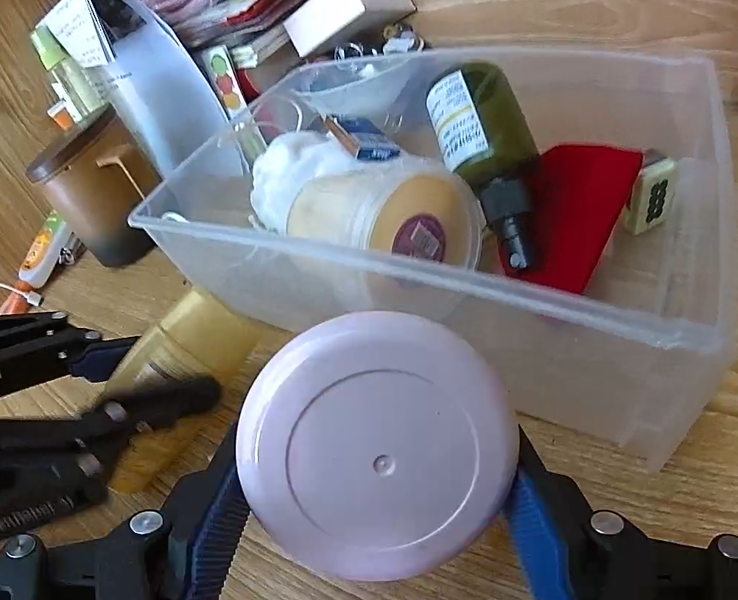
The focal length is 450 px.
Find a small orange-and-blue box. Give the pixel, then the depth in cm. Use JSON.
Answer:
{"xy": [365, 138], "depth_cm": 24.2}

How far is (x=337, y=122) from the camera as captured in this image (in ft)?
0.817

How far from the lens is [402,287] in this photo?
125mm

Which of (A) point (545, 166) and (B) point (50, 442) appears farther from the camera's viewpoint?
(A) point (545, 166)

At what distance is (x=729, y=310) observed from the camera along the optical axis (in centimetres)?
7.5

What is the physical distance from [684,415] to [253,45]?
336 millimetres

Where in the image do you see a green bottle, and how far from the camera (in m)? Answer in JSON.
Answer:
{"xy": [478, 121], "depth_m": 0.172}

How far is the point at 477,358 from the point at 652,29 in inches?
12.02

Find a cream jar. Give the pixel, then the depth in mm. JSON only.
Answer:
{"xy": [381, 219], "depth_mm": 154}

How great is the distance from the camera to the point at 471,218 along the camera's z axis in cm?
17.7

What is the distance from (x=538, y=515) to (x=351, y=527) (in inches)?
1.47

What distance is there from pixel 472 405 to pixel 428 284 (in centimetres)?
3.8

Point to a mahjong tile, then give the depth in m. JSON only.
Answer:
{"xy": [649, 193], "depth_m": 0.168}

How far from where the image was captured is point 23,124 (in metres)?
0.357

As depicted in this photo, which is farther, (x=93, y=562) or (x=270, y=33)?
(x=270, y=33)

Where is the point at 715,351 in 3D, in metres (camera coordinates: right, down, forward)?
(0.070, 0.010, 0.072)

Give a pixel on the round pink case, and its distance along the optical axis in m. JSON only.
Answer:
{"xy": [375, 464], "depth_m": 0.086}

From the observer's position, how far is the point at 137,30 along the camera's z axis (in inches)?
10.86

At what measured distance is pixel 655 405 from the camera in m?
0.101

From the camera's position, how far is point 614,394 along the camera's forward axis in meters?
0.111

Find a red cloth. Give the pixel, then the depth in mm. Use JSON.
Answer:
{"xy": [583, 195], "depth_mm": 165}

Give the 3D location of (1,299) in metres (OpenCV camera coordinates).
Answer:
(-0.393, -0.006, 0.370)

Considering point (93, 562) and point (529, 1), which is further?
point (529, 1)
